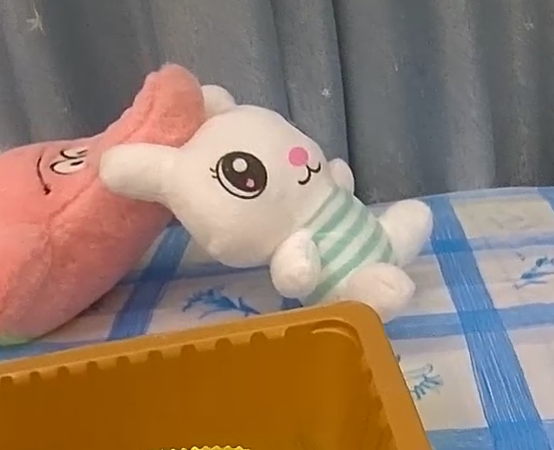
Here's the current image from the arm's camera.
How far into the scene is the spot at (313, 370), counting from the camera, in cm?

The camera is 28.1 cm from the spot at (313, 370).

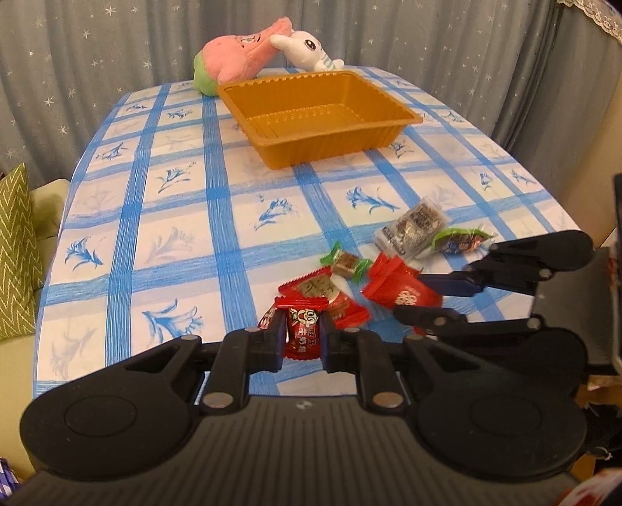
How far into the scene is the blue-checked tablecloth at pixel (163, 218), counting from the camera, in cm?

The camera is 31.1 cm from the blue-checked tablecloth at pixel (163, 218).

